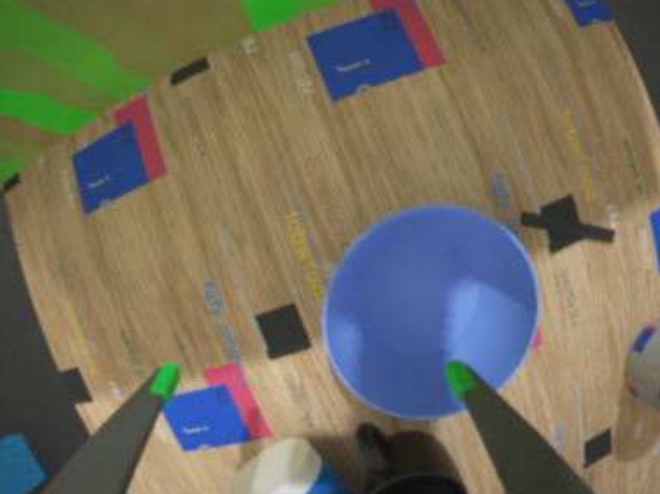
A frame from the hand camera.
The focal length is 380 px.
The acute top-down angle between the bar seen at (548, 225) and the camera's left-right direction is 9 deg.
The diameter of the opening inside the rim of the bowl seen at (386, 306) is 11.5 cm.
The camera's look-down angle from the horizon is 83 deg.
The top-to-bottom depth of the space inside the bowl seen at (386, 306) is 5.4 cm.
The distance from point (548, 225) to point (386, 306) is 12.7 cm.
